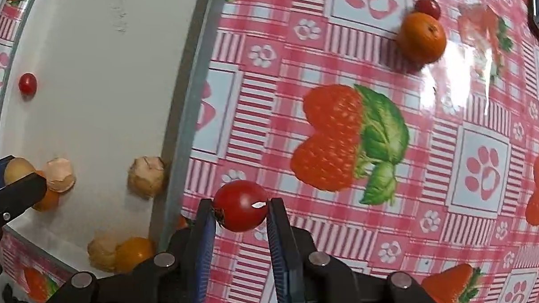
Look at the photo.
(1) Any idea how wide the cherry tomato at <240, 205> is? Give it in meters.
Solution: 0.024
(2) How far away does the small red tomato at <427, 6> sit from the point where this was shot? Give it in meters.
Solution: 0.163
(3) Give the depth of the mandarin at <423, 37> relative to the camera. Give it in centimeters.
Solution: 15.3
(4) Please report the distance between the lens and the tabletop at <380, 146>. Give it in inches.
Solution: 7.2
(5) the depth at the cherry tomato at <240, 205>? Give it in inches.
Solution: 4.4
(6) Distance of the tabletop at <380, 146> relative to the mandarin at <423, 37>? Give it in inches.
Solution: 3.4
